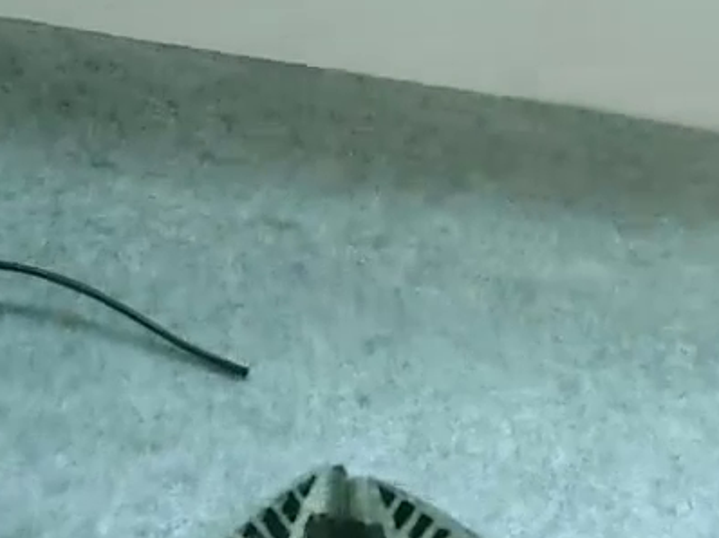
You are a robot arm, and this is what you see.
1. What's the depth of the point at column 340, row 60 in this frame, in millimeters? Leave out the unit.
472
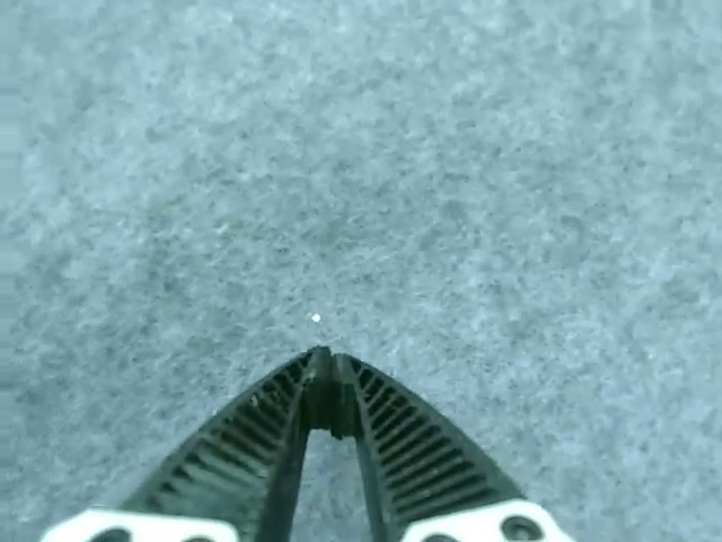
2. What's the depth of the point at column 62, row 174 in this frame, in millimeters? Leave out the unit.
136
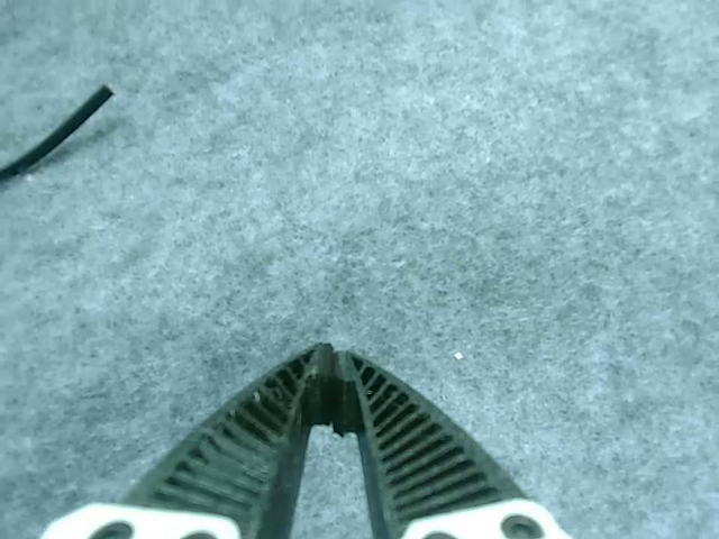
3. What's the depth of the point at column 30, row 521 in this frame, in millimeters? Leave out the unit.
133
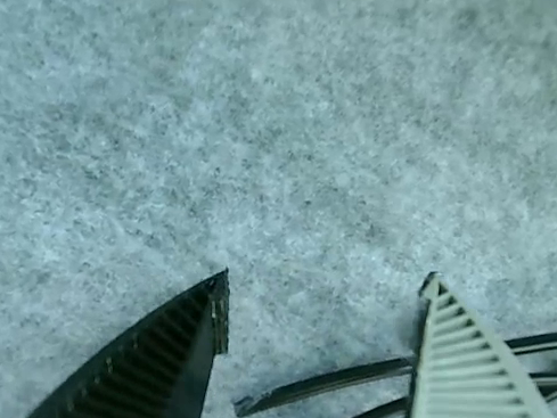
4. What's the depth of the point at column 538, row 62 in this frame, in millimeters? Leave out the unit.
139
